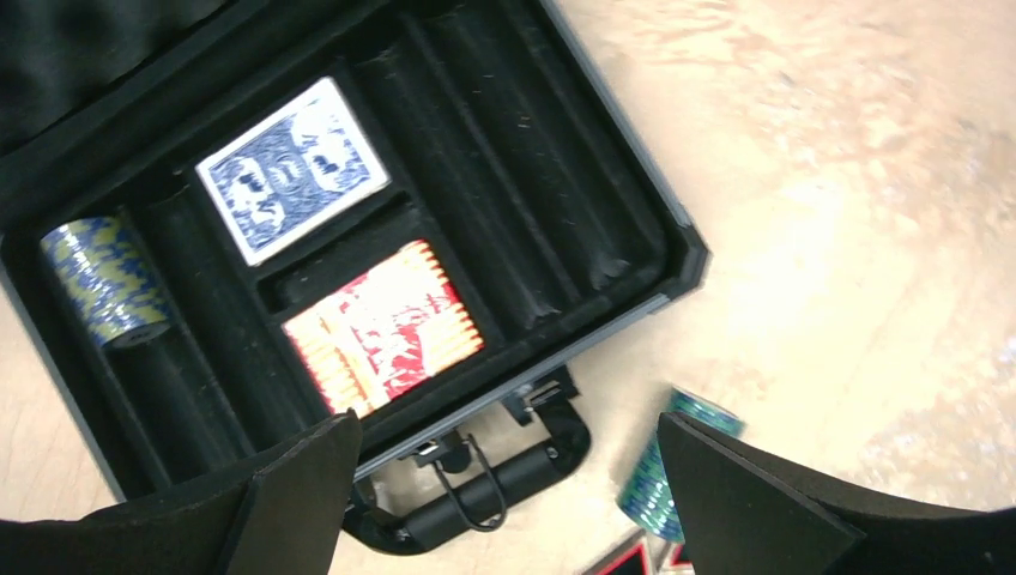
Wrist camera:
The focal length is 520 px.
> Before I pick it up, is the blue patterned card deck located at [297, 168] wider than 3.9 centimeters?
yes
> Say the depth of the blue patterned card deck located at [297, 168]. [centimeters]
27.8 centimeters
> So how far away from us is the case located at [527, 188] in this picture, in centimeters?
28.0 centimeters
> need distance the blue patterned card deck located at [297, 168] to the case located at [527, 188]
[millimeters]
124 millimeters
